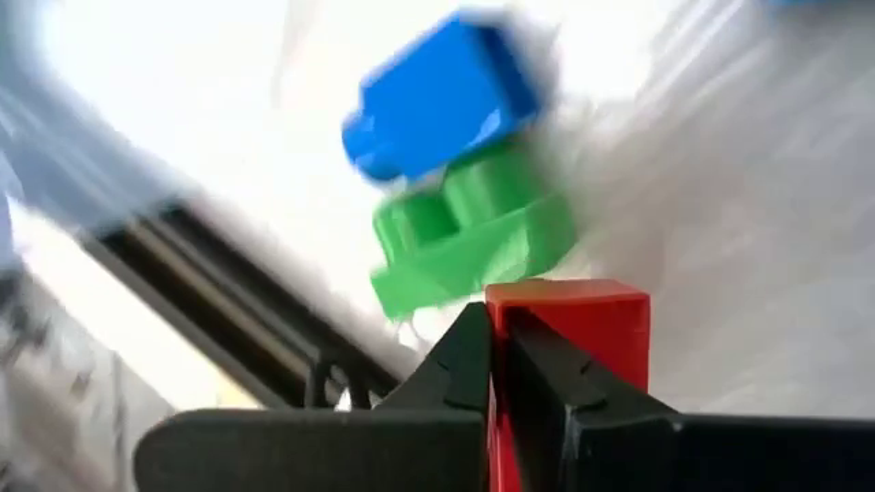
is the blue block @ (x=438, y=94) narrow enough for a gripper opening of 6.5 cm?
Answer: Yes.
Answer up or down. In the frame, which way is the blue block @ (x=438, y=94) from the green block @ (x=465, y=246)?
Answer: Up.
Using the red block @ (x=498, y=317) as the anchor, which vertical direction in the image is the blue block @ (x=438, y=94)? Answer up or down.
Answer: Up.
